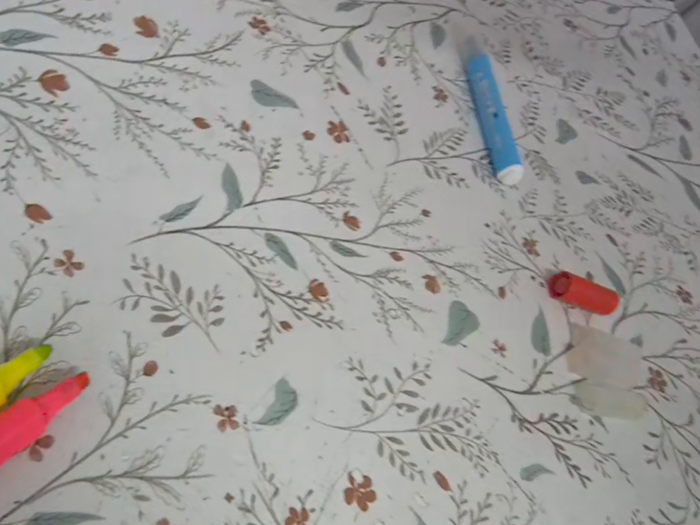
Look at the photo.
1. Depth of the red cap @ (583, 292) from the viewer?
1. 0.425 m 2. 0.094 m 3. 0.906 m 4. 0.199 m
1
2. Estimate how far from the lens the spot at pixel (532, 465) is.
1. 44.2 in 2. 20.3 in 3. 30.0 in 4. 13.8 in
4
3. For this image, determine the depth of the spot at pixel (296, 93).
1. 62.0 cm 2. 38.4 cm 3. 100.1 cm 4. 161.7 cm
2
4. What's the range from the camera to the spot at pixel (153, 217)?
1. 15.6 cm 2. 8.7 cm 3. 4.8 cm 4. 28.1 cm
4
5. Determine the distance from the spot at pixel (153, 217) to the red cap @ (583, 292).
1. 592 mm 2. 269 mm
2
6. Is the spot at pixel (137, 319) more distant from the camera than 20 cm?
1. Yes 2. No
1
